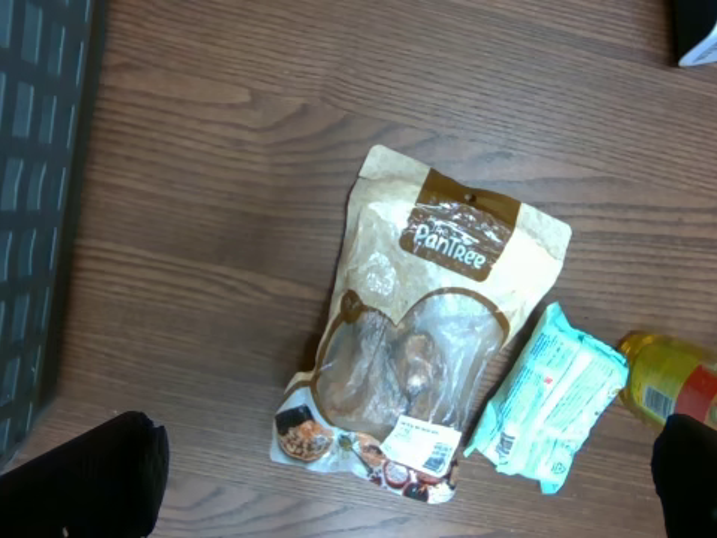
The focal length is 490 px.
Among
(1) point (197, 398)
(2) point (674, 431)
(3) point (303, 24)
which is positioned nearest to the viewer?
(2) point (674, 431)

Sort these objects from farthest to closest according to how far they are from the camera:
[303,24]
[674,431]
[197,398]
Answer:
[197,398] > [303,24] > [674,431]

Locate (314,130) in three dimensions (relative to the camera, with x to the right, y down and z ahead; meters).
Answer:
(-0.030, -0.096, 0.342)

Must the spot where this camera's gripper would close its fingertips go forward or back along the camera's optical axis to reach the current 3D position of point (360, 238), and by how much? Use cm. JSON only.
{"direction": "forward", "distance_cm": 23.1}

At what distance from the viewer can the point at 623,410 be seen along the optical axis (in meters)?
0.360

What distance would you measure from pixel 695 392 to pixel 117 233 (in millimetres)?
388

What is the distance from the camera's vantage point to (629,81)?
1.109 feet

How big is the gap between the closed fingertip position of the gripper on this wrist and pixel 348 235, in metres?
0.246

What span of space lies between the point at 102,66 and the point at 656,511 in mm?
528

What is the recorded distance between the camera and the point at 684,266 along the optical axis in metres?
0.350

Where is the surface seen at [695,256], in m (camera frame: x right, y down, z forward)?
(0.257, -0.010, 0.349)

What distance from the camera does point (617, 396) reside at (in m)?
0.358

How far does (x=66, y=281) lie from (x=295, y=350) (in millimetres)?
161

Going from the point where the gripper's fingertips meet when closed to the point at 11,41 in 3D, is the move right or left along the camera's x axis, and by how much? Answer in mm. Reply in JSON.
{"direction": "left", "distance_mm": 161}

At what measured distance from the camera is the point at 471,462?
0.364 meters

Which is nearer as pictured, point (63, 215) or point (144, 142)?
point (63, 215)

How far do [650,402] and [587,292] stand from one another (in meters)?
0.087

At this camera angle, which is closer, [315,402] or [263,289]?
[315,402]

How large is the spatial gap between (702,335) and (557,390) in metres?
0.134

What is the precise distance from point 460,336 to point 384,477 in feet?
0.368

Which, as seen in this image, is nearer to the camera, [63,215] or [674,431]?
[674,431]

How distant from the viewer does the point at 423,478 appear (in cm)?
33.7

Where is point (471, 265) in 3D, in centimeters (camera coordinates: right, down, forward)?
(7.9, -0.2, 33.6)

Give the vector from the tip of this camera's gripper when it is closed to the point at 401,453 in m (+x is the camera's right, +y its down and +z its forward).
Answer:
(0.023, 0.091, 0.232)

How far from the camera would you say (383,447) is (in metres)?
0.330

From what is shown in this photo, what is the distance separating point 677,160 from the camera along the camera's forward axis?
34.3cm

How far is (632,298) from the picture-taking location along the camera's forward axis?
1.154 feet
